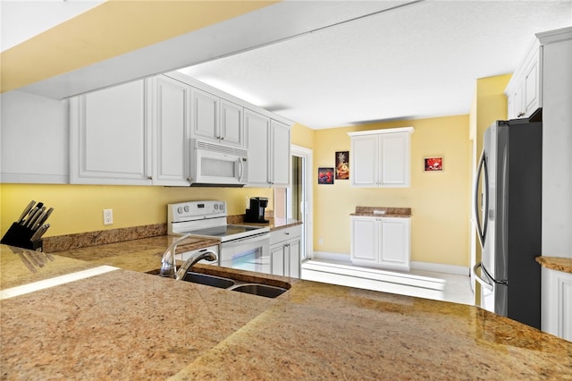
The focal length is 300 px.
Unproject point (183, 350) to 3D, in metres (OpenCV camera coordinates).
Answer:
(-0.18, 0.29, 0.53)

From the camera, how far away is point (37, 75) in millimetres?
1354

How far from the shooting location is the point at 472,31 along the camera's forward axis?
218cm

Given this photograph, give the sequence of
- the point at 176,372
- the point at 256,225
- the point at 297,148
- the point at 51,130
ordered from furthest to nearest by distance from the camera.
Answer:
1. the point at 297,148
2. the point at 256,225
3. the point at 51,130
4. the point at 176,372

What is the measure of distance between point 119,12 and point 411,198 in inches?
192

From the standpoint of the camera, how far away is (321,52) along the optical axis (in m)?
2.49

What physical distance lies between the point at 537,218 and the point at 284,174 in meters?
2.77

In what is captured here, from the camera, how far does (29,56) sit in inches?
46.3

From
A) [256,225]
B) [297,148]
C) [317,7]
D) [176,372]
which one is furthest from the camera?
[297,148]

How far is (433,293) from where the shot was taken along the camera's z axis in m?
3.74

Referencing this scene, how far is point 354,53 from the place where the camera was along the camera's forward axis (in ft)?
8.23

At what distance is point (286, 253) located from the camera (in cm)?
345

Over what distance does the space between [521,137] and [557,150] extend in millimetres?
233

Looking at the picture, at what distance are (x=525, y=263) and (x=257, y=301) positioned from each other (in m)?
1.95

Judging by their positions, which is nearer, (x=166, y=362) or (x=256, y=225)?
(x=166, y=362)

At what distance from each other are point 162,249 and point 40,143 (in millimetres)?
932

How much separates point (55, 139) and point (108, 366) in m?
1.70

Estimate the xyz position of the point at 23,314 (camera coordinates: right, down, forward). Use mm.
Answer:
(-622, 294, 700)

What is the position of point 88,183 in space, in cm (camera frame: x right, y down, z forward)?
(-123, -4, 184)

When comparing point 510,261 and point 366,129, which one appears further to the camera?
point 366,129

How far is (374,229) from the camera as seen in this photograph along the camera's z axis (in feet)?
15.9

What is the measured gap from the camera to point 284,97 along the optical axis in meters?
3.68

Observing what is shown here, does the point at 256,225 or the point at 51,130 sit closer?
the point at 51,130
